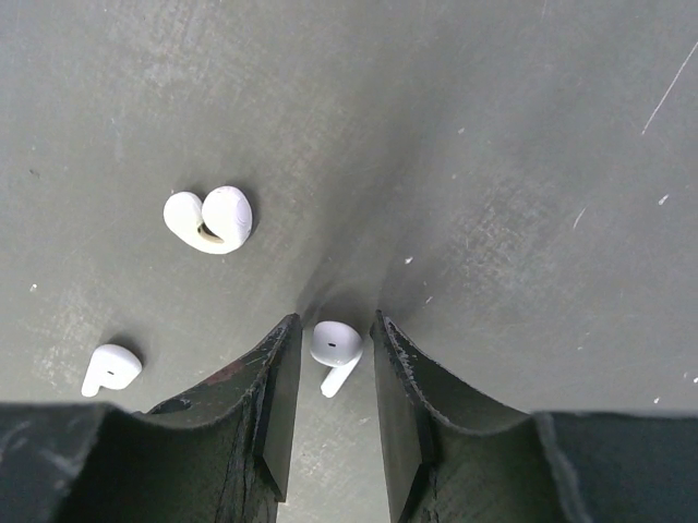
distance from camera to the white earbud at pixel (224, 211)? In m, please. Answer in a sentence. The distance from the camera to the white earbud at pixel (224, 211) is 0.131 meters.
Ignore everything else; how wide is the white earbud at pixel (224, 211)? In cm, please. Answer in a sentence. The white earbud at pixel (224, 211) has a width of 2.7 centimeters.
